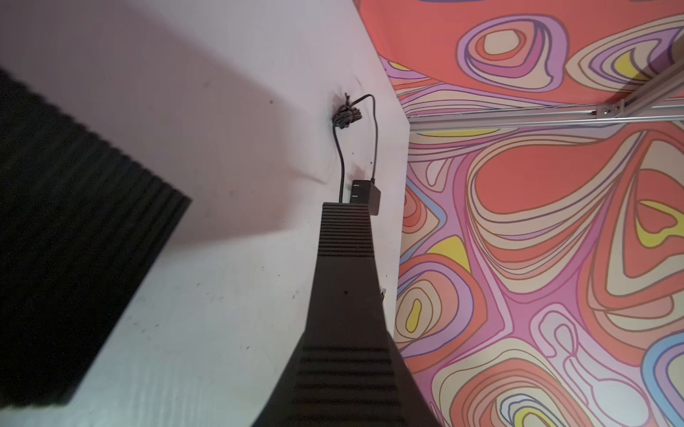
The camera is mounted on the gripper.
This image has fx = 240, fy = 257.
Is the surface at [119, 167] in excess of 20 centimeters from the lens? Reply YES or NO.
NO
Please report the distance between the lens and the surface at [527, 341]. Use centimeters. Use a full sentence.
Seen from the camera, the surface at [527, 341] lies at a depth of 58.2 centimeters.
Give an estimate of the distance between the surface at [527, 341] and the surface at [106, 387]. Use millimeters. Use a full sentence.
The actual distance between the surface at [527, 341] and the surface at [106, 387] is close to 764 millimeters.
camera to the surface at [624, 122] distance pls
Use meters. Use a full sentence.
Relative to the camera, the surface at [624, 122] sits at a depth of 0.525 meters.
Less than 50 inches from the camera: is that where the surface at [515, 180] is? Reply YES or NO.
YES
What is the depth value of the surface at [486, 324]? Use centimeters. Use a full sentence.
The z-distance from the camera to the surface at [486, 324] is 61.9 centimeters.
